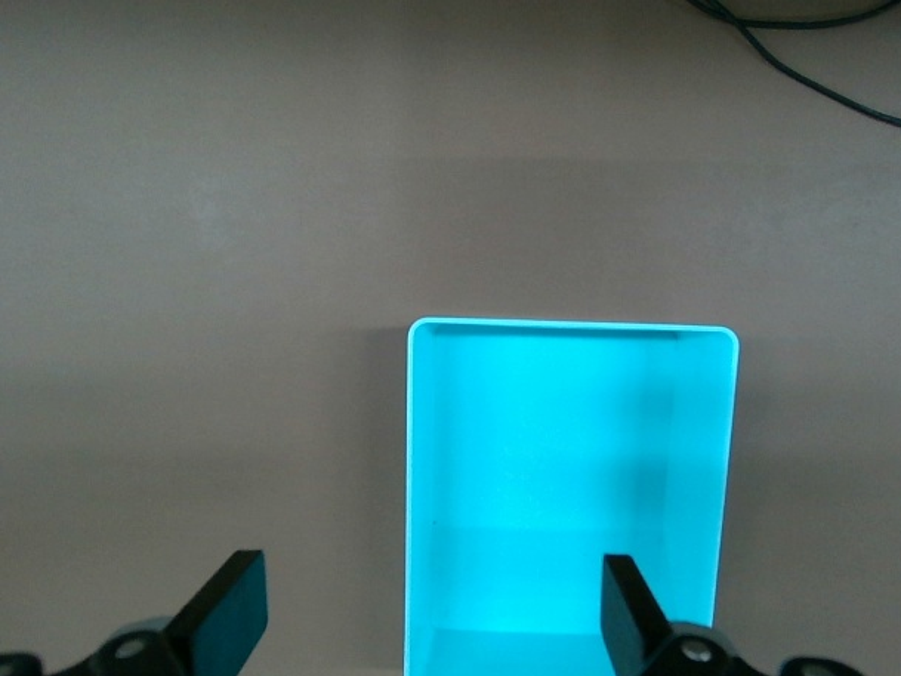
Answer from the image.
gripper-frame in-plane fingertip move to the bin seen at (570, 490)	right: 10.1cm, then down: 10.6cm
